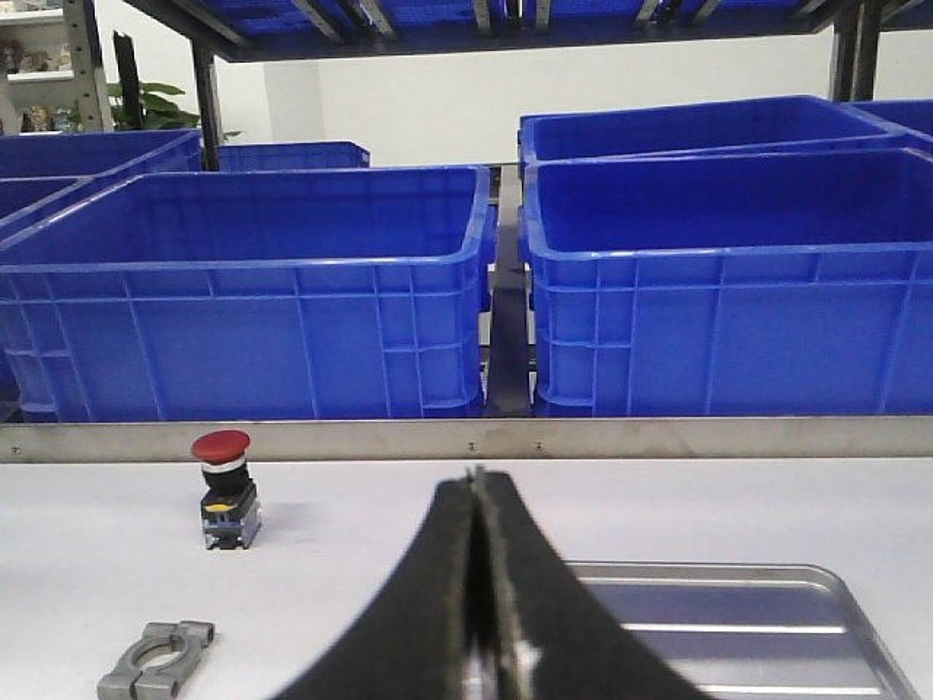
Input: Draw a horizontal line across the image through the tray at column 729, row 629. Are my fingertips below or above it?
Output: Above
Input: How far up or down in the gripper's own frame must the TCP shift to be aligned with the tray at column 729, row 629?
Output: Down 8.7 in
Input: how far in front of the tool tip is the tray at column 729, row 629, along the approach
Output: 8.6 in
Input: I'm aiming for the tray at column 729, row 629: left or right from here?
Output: Right
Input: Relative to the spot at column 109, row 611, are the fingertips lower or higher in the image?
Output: Higher
